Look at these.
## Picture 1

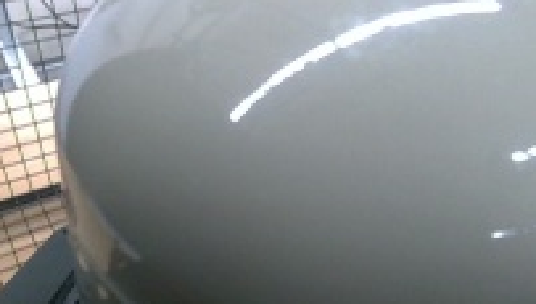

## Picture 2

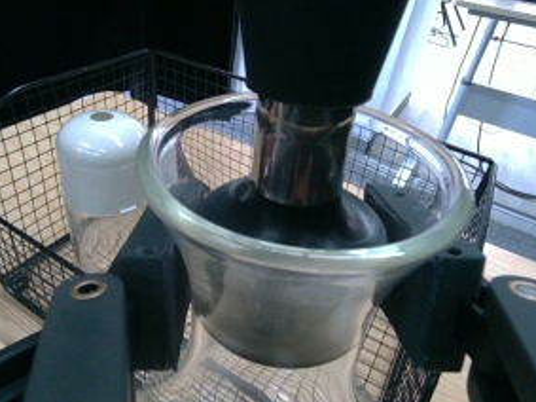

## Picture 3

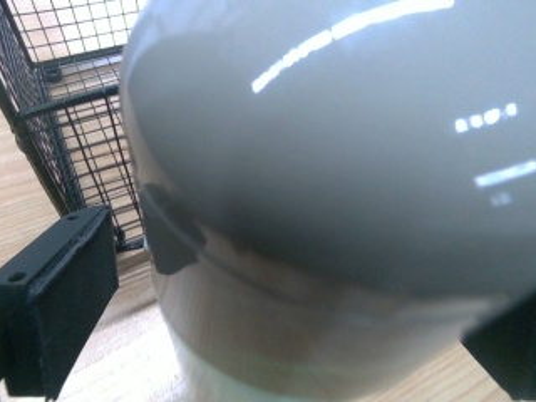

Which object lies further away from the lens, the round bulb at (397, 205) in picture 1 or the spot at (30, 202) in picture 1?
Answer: the spot at (30, 202) in picture 1
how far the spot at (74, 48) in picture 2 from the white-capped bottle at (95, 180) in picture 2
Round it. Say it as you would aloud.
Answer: fifty-four inches
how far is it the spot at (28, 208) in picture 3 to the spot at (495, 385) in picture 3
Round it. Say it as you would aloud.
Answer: ten inches
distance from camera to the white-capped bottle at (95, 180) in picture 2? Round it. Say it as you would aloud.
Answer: ten inches
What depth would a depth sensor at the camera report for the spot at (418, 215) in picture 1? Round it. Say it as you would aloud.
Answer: two inches
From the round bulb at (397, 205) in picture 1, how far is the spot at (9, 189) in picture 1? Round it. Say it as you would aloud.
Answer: fifteen inches
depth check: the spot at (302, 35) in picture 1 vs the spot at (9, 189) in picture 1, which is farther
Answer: the spot at (9, 189) in picture 1
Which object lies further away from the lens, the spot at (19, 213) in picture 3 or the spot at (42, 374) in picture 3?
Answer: the spot at (19, 213) in picture 3
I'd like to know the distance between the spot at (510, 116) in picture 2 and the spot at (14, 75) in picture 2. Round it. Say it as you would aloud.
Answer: seventy-one inches
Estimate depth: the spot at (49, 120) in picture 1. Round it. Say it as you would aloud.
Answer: eighteen inches
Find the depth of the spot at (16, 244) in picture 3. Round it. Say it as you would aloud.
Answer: seven inches
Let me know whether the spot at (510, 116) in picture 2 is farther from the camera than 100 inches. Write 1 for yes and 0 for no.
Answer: 0
